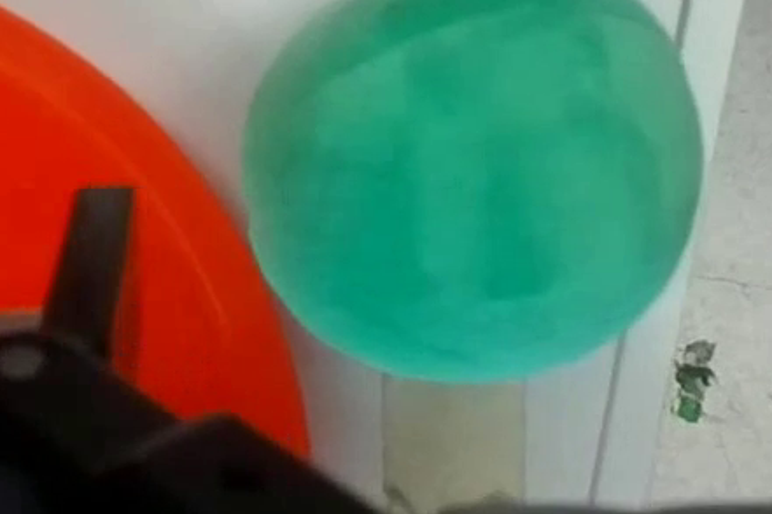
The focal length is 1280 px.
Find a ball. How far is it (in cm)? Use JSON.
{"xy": [473, 131], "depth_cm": 16.8}
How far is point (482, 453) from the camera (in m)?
0.224
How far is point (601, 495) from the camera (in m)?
0.222
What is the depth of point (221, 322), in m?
0.218
